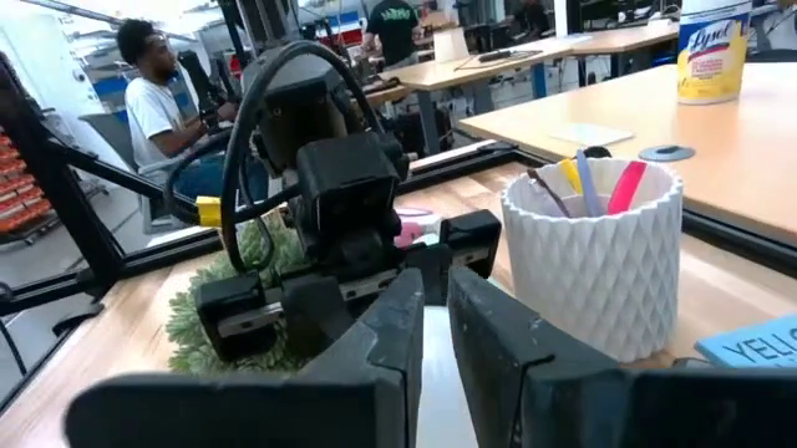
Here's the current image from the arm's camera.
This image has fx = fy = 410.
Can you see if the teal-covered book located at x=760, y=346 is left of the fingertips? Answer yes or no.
No.

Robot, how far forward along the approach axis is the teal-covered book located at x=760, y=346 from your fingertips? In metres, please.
Roughly 0.101 metres ahead of the tips.

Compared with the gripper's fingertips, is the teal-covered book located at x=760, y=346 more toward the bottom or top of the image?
The teal-covered book located at x=760, y=346 is closer to the bottom edge than the gripper's fingertips.

